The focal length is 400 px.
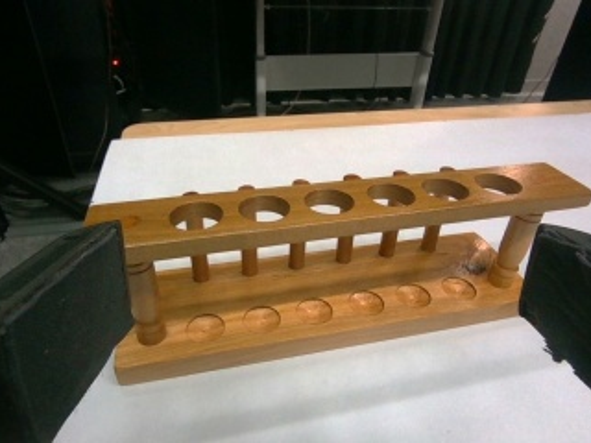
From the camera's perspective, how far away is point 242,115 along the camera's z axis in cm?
216.4

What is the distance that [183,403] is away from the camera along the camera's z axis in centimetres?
19.0

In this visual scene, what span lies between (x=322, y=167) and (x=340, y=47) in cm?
193.4

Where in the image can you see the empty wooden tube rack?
[338,213]

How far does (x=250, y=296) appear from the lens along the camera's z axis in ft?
0.759

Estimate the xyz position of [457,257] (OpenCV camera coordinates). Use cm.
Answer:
(10.7, 2.4, 26.7)

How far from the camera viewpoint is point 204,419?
18.3 centimetres

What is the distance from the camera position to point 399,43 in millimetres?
2182

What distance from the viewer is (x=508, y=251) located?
23.1 cm

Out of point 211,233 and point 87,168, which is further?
point 87,168

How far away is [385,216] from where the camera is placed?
0.178 metres

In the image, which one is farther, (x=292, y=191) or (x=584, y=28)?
(x=584, y=28)

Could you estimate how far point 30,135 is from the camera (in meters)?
1.313

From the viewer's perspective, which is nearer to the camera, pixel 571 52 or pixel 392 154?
pixel 392 154

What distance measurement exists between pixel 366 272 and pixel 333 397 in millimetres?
82

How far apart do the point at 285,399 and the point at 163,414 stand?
0.057 meters

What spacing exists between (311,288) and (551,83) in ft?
5.479

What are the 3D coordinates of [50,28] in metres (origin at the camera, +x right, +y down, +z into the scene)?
(-0.743, -0.587, 1.194)
